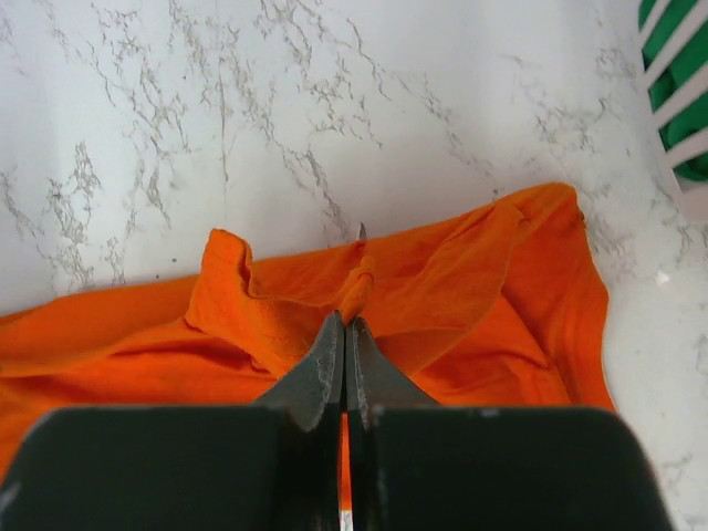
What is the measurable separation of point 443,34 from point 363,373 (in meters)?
0.27

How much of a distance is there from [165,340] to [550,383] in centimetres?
25.4

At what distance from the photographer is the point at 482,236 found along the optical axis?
25.4 cm

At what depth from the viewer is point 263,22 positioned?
0.33 m

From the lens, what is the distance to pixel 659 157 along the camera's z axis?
0.758 ft

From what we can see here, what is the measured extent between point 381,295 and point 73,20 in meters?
0.40

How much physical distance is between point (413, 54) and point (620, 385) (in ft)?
0.83

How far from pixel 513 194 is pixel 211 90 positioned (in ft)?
0.81

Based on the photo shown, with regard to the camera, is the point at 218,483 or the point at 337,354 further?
the point at 337,354

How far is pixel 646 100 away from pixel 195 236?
1.053ft

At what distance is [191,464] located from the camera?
0.102 ft

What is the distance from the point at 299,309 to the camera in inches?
6.43

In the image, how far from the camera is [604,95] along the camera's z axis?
26.1cm

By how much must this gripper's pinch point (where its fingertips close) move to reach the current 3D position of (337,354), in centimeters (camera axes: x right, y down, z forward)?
(-0.2, 0.1, -4.2)

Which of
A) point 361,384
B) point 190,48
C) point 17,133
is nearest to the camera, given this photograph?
point 361,384

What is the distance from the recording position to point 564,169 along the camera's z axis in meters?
0.27

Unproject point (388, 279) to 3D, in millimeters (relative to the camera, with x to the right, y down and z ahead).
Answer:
(24, 8, 279)

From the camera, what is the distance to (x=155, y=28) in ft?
1.19

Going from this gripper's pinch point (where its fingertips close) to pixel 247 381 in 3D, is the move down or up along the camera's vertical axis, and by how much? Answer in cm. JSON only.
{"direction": "down", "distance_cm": 5.7}

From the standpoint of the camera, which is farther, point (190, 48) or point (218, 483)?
point (190, 48)

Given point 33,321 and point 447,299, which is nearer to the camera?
point 447,299

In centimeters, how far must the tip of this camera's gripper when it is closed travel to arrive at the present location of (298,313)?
2.3

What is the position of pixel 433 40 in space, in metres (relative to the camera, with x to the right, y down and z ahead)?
(0.055, -0.154, 0.292)

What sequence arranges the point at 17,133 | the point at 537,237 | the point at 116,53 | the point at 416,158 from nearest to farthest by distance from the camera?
the point at 537,237 → the point at 416,158 → the point at 116,53 → the point at 17,133

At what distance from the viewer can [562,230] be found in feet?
0.85

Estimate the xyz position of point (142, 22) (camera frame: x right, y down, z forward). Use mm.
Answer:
(-180, -210, 368)

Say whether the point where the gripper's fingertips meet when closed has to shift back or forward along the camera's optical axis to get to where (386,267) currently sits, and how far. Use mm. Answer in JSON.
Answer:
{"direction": "forward", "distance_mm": 135}
